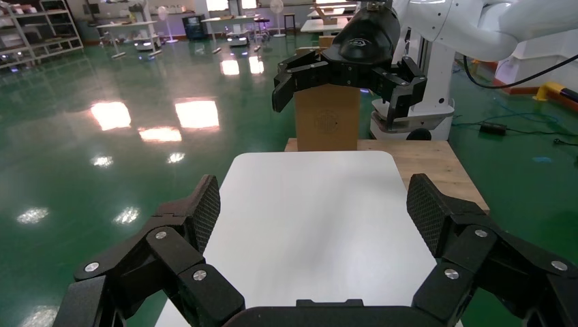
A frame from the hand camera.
Q: Please compute the straight-line distance between point (270, 14) and point (171, 164).
A. 8.57 m B. 4.64 m
A: B. 4.64 m
Q: For the log: distance between point (39, 186) and point (239, 169)?
A. 1.34 m B. 2.20 m C. 3.62 m D. 0.81 m
A: B. 2.20 m
Q: how far point (345, 165) from point (192, 33)
A. 10.17 m B. 16.05 m C. 6.44 m D. 4.08 m
A: C. 6.44 m
Q: What distance separates point (192, 33) from the camera?
A. 3.15 m B. 6.34 m C. 4.47 m
A: B. 6.34 m
Q: Depth comparison between point (270, 14) and point (239, 169): which is farther?
A. point (270, 14) B. point (239, 169)
A: A. point (270, 14)
Q: Is point (487, 130) at less than 4 m from the camera?
A. Yes B. No
A: A. Yes
Q: How far from the camera would you say point (39, 186) is?
A. 0.59 m B. 1.16 m C. 2.28 m
A: C. 2.28 m
